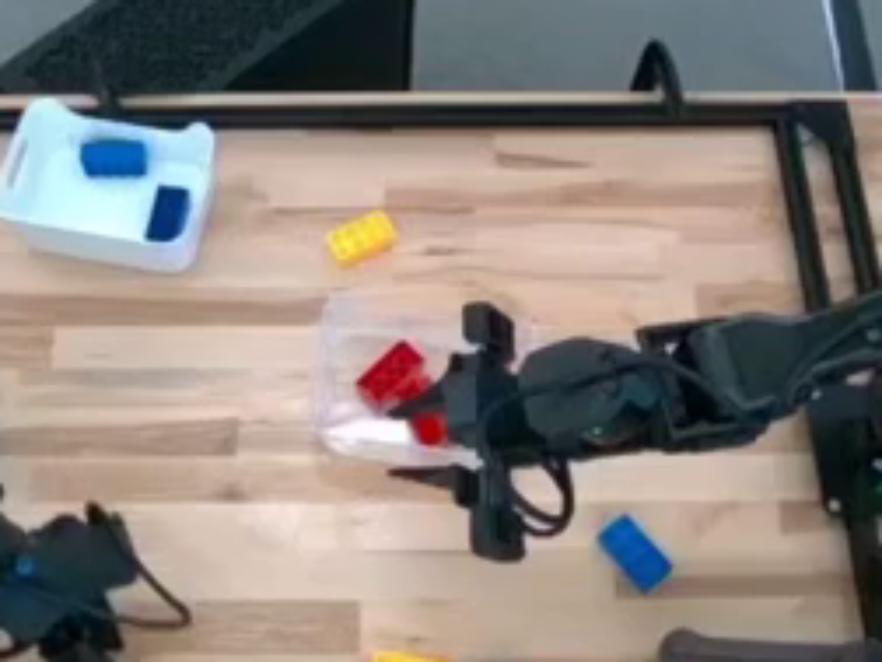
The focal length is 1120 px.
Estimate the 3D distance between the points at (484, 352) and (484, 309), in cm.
3.1
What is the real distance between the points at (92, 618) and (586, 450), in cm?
43.1
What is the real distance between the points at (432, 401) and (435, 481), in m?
0.063
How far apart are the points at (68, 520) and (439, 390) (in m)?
0.339
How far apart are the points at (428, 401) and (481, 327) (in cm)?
7.3
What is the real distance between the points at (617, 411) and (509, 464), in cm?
8.7
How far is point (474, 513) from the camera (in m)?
0.760
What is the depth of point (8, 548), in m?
0.738
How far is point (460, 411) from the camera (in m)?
0.736
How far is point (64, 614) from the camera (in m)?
0.837
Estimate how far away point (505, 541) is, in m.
0.750
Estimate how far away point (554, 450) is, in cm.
76.2
